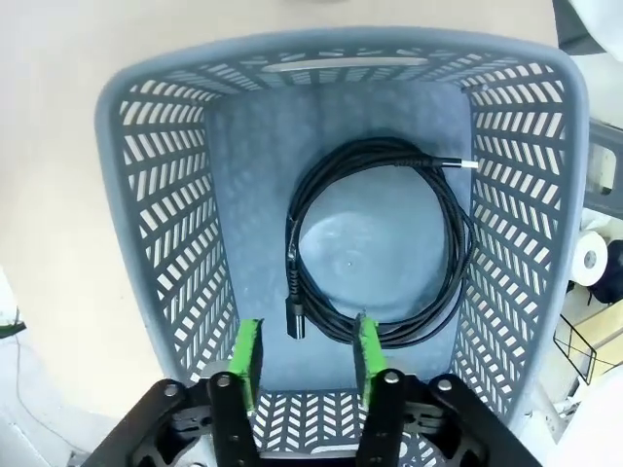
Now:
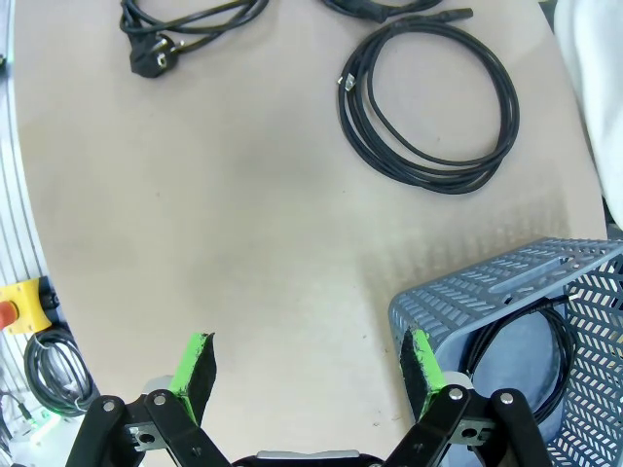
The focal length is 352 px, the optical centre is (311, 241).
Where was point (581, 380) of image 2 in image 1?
[475, 305]
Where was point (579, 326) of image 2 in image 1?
[482, 220]
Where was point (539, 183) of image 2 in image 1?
[453, 14]
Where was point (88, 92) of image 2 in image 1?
out of view
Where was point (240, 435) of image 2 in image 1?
[64, 237]
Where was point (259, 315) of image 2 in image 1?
[87, 104]
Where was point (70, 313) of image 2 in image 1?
out of view
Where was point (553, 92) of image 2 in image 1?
out of view
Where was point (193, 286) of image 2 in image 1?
[45, 74]
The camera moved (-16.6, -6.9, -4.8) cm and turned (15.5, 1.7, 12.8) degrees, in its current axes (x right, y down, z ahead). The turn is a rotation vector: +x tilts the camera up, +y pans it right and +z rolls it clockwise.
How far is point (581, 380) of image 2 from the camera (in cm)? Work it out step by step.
Same point in image 1: (475, 305)
Lens distortion: too large to triangulate
Depth by eye: about 29.5 cm
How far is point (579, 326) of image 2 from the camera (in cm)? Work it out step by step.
Same point in image 1: (482, 220)
Lens distortion: too large to triangulate
Depth by eye: about 29.3 cm
